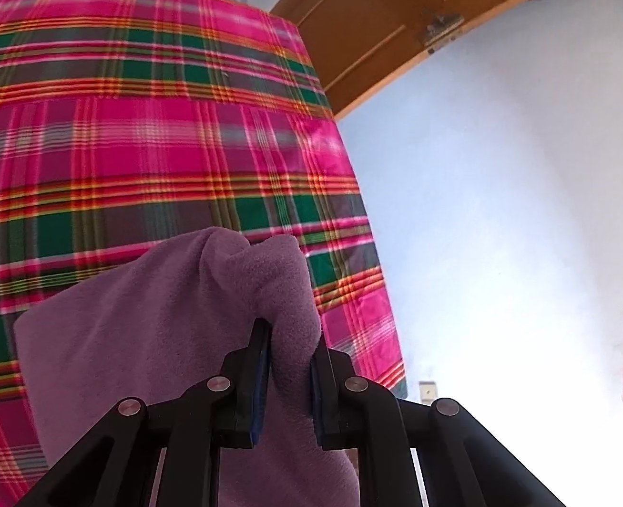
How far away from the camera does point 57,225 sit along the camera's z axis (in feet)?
0.573

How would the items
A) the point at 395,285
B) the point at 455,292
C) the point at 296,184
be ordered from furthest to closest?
the point at 395,285
the point at 455,292
the point at 296,184

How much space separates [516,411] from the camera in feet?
2.831

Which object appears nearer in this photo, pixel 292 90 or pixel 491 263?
pixel 292 90

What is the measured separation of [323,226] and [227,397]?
306 millimetres

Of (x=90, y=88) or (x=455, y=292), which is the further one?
(x=455, y=292)

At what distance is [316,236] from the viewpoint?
35.5 cm

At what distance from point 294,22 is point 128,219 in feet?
4.969

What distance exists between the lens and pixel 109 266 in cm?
20.0

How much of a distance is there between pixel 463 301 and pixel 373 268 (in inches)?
32.69

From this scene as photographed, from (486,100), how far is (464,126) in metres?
0.138

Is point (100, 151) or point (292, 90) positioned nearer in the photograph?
point (100, 151)

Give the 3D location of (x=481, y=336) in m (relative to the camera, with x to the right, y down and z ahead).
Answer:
(0.675, 0.326, 0.992)

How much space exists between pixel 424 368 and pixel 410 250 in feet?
1.756

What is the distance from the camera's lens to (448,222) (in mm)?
1054

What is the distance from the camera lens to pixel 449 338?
43.19 inches

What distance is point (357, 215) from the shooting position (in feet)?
1.373

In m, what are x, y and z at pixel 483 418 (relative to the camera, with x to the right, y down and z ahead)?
(0.759, 0.712, 0.975)

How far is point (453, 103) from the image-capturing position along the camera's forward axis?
3.078 feet

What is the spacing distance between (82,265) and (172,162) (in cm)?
13.3

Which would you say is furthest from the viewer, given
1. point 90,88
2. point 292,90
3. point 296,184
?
point 292,90

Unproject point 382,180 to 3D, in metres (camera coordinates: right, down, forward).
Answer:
(0.319, -0.319, 1.252)

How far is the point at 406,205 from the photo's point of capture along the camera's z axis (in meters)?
1.183
